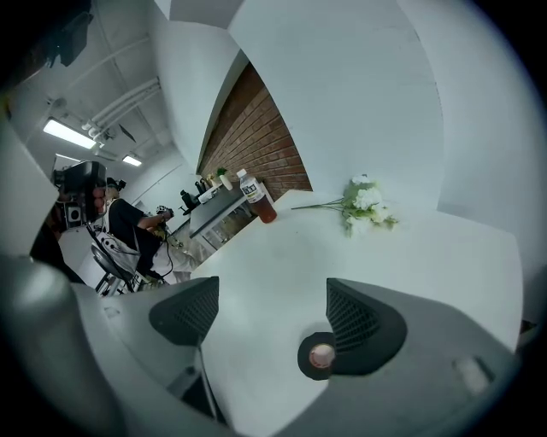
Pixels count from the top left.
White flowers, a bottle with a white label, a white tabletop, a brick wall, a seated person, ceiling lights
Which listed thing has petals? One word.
Flowers
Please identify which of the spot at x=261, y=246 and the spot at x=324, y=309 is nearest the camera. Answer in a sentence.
Between the spot at x=261, y=246 and the spot at x=324, y=309, the one that comes first in depth is the spot at x=324, y=309.
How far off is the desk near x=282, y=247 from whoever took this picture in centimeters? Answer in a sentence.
The picture puts the desk near x=282, y=247 at a depth of 34.3 centimeters.
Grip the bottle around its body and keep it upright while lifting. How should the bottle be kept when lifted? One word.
Upright
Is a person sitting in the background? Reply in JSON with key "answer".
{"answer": "yes"}
